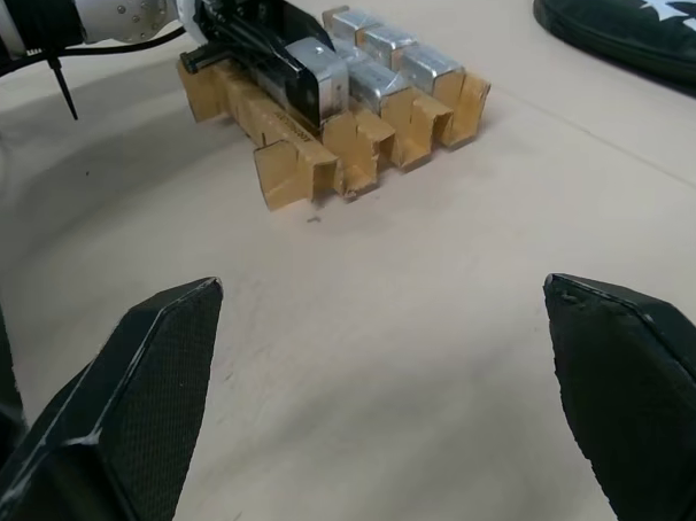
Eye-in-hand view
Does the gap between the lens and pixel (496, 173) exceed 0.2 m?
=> yes
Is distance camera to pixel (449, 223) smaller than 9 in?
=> no
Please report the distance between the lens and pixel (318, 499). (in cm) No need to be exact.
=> Pixel (318, 499) sits about 18 cm away.
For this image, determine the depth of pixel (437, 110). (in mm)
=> I'd say 298 mm.
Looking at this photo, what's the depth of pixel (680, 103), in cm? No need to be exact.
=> About 37 cm.
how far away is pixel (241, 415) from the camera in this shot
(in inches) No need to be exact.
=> The camera is 8 in from pixel (241, 415).
